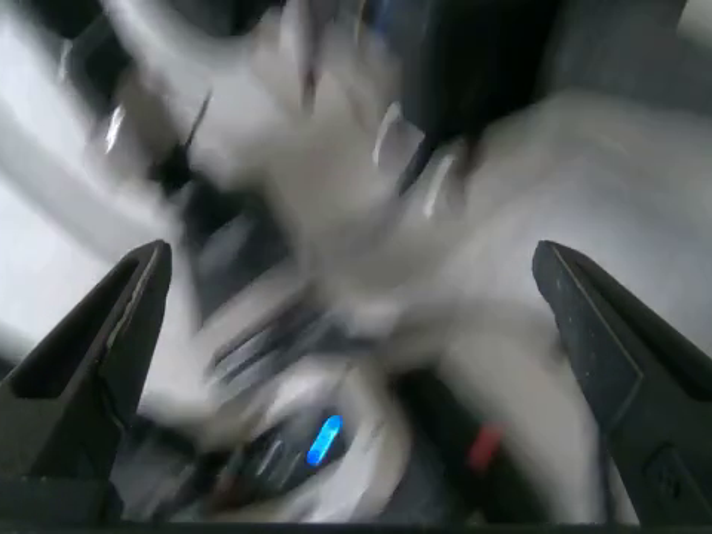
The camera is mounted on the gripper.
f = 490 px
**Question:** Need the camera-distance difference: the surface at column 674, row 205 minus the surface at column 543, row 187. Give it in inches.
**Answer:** -6.2

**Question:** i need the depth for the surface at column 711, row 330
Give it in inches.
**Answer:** 29.1

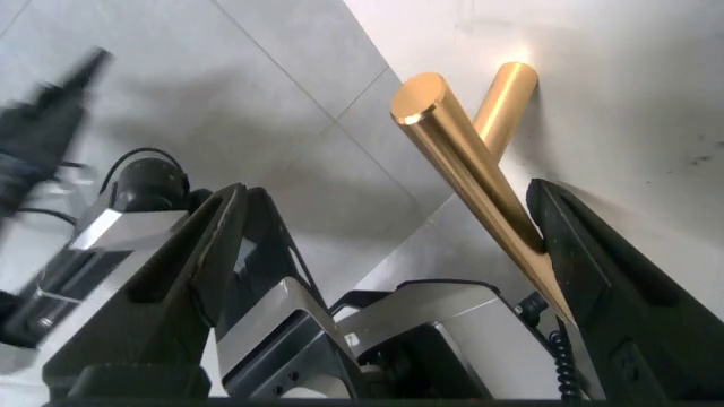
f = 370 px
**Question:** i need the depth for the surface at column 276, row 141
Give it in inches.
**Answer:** 26.2

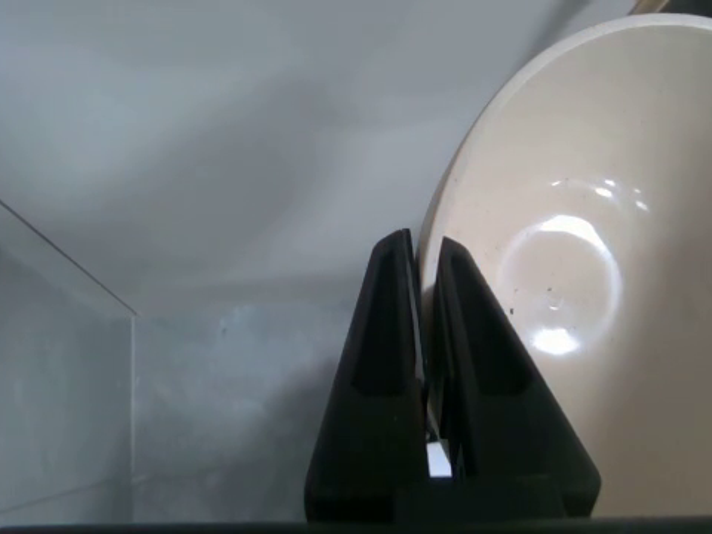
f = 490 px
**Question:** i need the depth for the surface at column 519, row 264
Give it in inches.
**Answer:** 6.4

